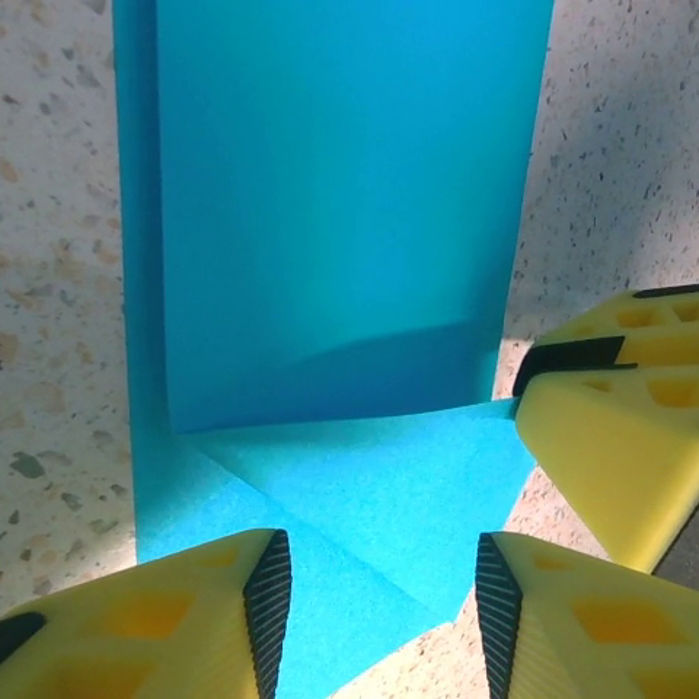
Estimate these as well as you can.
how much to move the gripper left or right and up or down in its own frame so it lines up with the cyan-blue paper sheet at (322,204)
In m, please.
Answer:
The gripper should go 0.012 metres left and 0.049 metres up.
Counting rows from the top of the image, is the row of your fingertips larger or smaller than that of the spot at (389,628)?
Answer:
The row number is smaller for the fingertips.
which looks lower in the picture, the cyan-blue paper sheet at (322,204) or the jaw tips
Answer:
In the picture, the jaw tips appear lower than the cyan-blue paper sheet at (322,204).
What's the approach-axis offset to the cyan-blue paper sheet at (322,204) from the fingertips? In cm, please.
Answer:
3.7 centimetres more.
